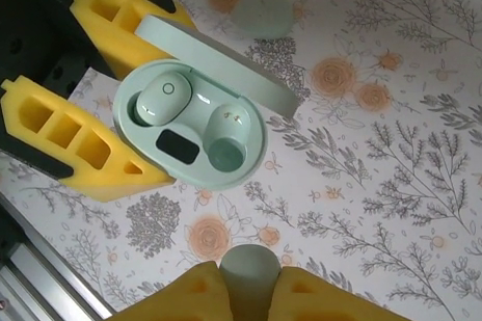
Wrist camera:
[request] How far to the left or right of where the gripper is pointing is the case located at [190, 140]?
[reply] 2.0 cm to the left
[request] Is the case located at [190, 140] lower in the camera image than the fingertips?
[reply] no
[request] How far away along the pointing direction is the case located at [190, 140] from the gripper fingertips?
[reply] 6.3 cm
